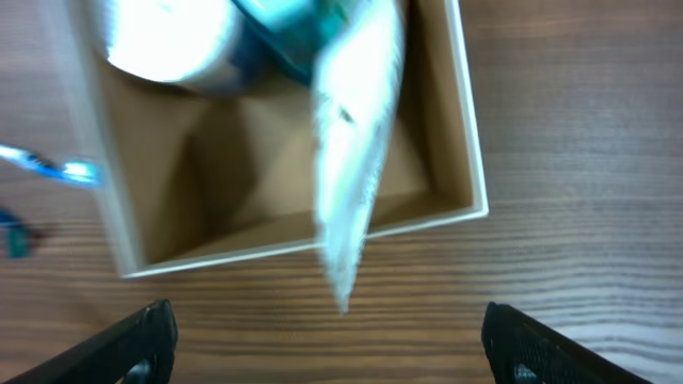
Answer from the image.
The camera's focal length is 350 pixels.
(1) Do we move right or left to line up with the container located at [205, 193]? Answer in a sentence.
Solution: With the gripper as reference, the container located at [205, 193] sits to the left.
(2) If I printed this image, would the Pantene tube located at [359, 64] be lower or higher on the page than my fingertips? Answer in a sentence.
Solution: The Pantene tube located at [359, 64] is higher in the image.
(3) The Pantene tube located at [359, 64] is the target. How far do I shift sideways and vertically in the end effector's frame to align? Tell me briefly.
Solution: You'd move 8 millimetres right and 60 millimetres up.
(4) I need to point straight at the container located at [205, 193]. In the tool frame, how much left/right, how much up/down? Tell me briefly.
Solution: It's 106 millimetres left and 44 millimetres down.
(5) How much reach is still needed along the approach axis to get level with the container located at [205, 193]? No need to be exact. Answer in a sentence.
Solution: The gripper's remaining advance to be level with the container located at [205, 193] is 176 millimetres.
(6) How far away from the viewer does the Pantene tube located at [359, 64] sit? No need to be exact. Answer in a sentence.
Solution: The distance between the camera and the Pantene tube located at [359, 64] comes out to 138 millimetres.
